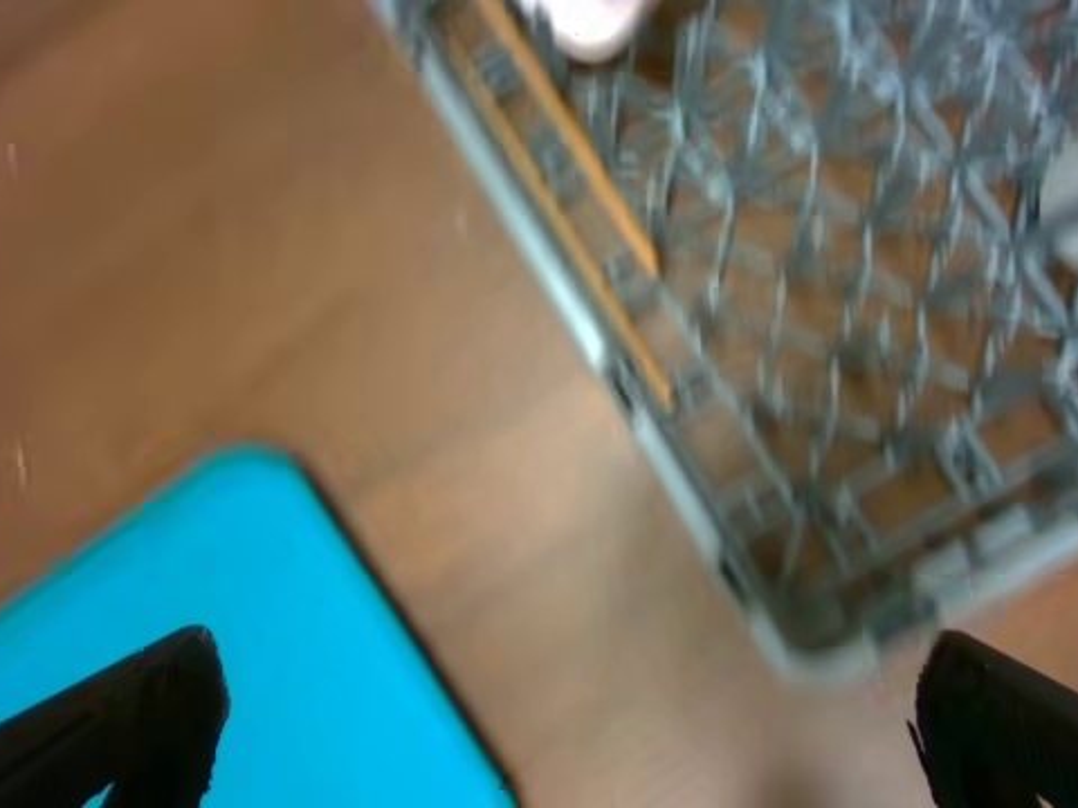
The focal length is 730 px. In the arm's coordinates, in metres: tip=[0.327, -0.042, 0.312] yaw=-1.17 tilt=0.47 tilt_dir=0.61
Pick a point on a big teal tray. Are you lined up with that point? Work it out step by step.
Big teal tray: pixel (272, 595)
Going straight down, the gripper lands at: (630, 482)
Gap right in the picture ≈ -0.214 m
Gap up in the picture ≈ -0.071 m
Picture right, in the arm's axes = (cos(yaw), sin(yaw)) = (cos(-1.17), sin(-1.17)) = (0.390, -0.921)
Picture up, in the arm's axes = (-sin(yaw), cos(yaw)) = (0.921, 0.390)
Move = gap right * picture right + gap up * picture up = -0.214 * (0.390, -0.921) + (-0.071) * (0.921, 0.390) = (-0.149, 0.169) m
Goal = tip + move = (0.327, -0.042) + (-0.149, 0.169) = (0.178, 0.127) m
Length of the move = sqrt((-0.149)^2 + 0.169^2) = 0.225 m
Lined up (within 0.02 m)? 0.225 >= 0.02, so no
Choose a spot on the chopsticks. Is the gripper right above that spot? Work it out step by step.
Chopsticks: pixel (607, 196)
Going straight down, the gripper lands at: (630, 482)
Gap right in the picture ≈ -0.012 m
Gap up in the picture ≈ 0.155 m
Picture right, in the arm's axes = (cos(yaw), sin(yaw)) = (cos(-1.17), sin(-1.17)) = (0.390, -0.921)
Picture up, in the arm's axes = (-sin(yaw), cos(yaw)) = (0.921, 0.390)
Move = gap right * picture right + gap up * picture up = -0.012 * (0.390, -0.921) + 0.155 * (0.921, 0.390) = (0.138, 0.072) m
Goal = tip + move = (0.327, -0.042) + (0.138, 0.072) = (0.465, 0.030) m
Length of the move = sqrt(0.138^2 + 0.072^2) = 0.156 m
Lined up (within 0.02 m)? 0.156 >= 0.02, so no
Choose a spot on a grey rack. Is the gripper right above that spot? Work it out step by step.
Grey rack: pixel (870, 337)
Going straight down, the gripper lands at: (630, 482)
Gap right in the picture ≈ 0.130 m
Gap up in the picture ≈ 0.082 m
Picture right, in the arm's axes = (cos(yaw), sin(yaw)) = (cos(-1.17), sin(-1.17)) = (0.390, -0.921)
Picture up, in the arm's axes = (-sin(yaw), cos(yaw)) = (0.921, 0.390)
Move = gap right * picture right + gap up * picture up = 0.130 * (0.390, -0.921) + 0.082 * (0.921, 0.390) = (0.126, -0.088) m
Goal = tip + move = (0.327, -0.042) + (0.126, -0.088) = (0.453, -0.130) m
Length of the move = sqrt(0.126^2 + (-0.088)^2) = 0.154 m
Lined up (within 0.02 m)? 0.154 >= 0.02, so no
